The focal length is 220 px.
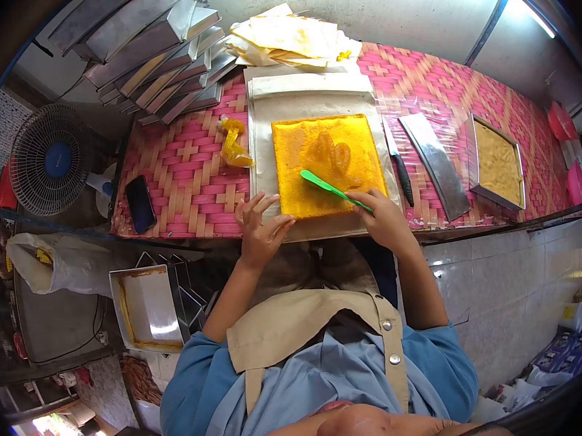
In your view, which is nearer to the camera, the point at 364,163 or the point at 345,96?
the point at 364,163

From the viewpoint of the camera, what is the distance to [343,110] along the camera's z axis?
0.481 metres

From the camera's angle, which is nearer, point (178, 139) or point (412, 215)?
point (412, 215)

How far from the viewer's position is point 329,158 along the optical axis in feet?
1.426

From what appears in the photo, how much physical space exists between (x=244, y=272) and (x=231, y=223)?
11.3 centimetres

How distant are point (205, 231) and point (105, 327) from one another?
52.04 inches

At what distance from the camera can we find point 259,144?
477 millimetres

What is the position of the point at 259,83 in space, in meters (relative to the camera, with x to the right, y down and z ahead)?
(-0.074, -0.326, 0.467)

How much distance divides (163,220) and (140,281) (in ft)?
0.702

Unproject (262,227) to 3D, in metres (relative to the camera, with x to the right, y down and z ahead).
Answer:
(-0.049, 0.017, 0.378)

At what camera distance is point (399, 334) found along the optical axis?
0.769 ft

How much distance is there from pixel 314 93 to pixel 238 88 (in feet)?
0.703

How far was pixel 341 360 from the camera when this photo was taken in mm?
207

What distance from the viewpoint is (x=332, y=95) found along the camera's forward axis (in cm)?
47.2

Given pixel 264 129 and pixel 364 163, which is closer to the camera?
pixel 364 163

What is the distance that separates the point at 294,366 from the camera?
0.676ft

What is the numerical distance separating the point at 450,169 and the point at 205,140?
2.013 feet

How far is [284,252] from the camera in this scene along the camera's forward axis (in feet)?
1.688

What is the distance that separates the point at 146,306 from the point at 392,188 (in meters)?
0.701

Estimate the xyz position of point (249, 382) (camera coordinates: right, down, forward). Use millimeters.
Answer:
(-43, 179, 191)

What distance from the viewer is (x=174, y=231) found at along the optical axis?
466 mm
